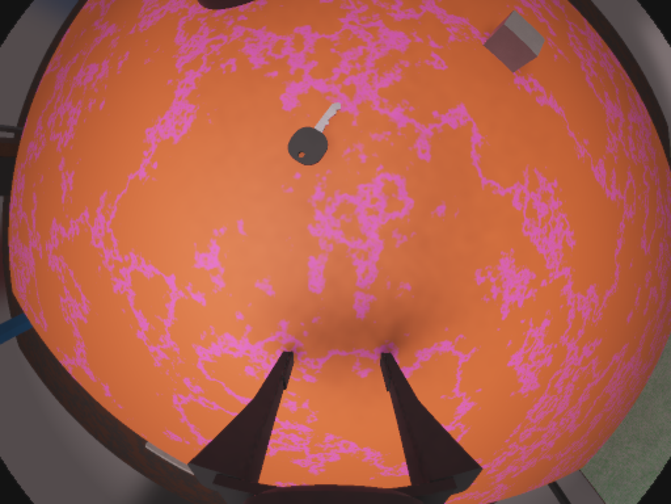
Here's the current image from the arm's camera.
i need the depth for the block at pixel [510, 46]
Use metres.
The depth is 0.104 m.
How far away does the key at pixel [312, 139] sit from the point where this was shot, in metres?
0.137 m.
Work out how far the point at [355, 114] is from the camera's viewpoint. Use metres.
Roughly 0.137 m.
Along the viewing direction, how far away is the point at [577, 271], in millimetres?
I'd estimate 157 mm.
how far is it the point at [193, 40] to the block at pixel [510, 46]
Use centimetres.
Roughly 25.1 cm.
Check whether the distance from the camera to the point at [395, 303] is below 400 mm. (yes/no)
Yes.
